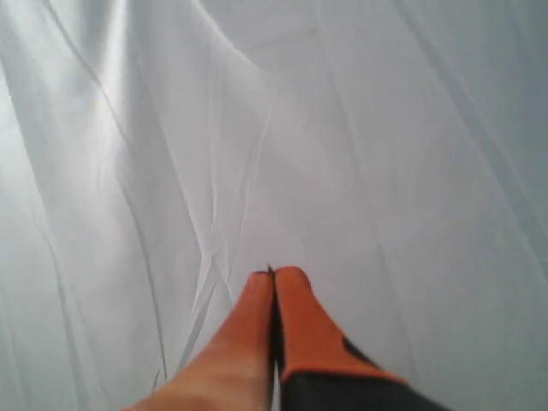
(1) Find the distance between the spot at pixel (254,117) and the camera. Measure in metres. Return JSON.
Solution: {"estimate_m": 0.623}
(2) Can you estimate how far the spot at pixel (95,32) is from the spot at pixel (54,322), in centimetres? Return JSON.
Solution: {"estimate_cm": 48.7}
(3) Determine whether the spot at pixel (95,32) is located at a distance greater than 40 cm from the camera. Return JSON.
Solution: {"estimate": true}
